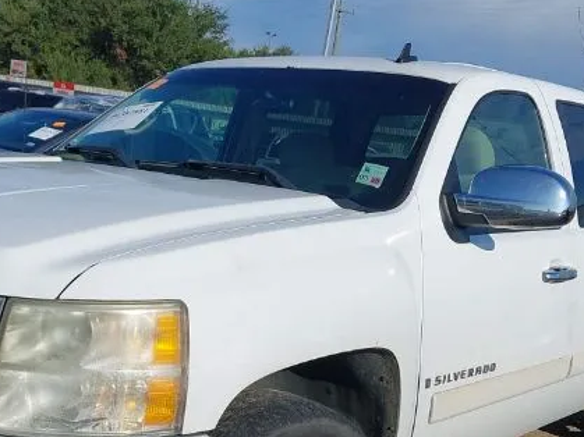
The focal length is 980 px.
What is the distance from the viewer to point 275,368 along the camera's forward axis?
252 centimetres

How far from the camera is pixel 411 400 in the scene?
3.10 metres

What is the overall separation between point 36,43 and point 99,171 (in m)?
49.4

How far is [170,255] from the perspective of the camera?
7.76 ft

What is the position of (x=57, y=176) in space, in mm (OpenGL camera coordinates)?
(-776, 143, -3222)

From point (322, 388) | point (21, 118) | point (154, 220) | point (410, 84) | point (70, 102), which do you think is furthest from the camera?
point (70, 102)

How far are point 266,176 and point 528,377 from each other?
4.11ft

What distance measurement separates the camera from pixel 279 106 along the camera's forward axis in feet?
12.6

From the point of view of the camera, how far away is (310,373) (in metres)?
2.91

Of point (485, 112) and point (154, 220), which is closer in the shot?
point (154, 220)

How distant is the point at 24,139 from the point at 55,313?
266 inches

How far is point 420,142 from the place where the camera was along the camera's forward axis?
11.1ft

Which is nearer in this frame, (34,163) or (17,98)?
(34,163)

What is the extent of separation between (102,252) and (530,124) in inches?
88.3

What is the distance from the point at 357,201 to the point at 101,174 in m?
0.87

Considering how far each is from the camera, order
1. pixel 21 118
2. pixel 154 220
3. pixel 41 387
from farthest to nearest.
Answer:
pixel 21 118
pixel 154 220
pixel 41 387

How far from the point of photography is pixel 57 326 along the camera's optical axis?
219 centimetres

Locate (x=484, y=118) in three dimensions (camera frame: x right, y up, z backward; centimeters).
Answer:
(70, 36, -373)

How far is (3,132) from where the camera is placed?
886 centimetres

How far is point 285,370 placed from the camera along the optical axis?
2.78 meters

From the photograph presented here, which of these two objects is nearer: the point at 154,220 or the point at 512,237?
the point at 154,220

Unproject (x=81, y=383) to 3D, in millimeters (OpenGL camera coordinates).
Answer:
(-478, -376, -2195)

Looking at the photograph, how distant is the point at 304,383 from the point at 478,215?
820mm
